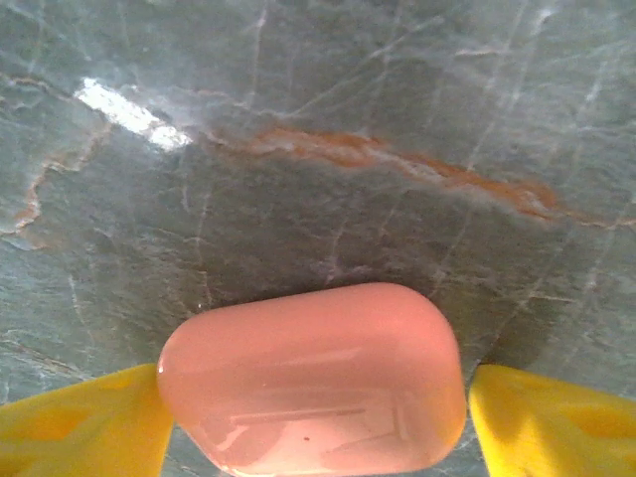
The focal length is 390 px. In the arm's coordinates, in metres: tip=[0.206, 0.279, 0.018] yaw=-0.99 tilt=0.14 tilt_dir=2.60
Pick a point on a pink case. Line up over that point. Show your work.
Pink case: pixel (313, 364)
Spot straight below the gripper: (323, 381)
Error right in the image ≈ 0.000 m
Error up in the image ≈ 0.024 m
Image right, in the arm's axes = (cos(yaw), sin(yaw)) = (cos(-0.99), sin(-0.99)) = (0.549, -0.836)
Image up, in the arm's axes = (-sin(yaw), cos(yaw)) = (0.836, 0.549)
Move = error right · image right + error up · image up = 0.000 · (0.549, -0.836) + 0.024 · (0.836, 0.549) = (0.020, 0.013) m
Target = tip + move = (0.206, 0.279) + (0.020, 0.013) = (0.226, 0.292) m
Distance to move = √(0.020² + 0.013²) = 0.024 m
Already lined up (within 0.02 m)? 0.024 ≥ 0.02, so no
